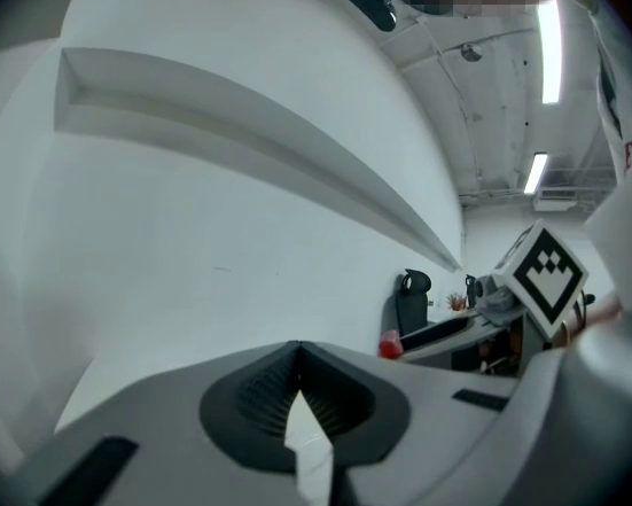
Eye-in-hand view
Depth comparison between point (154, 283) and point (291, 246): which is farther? point (291, 246)
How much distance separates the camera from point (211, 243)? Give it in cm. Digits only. 39.2
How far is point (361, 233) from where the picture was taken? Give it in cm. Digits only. 80.0
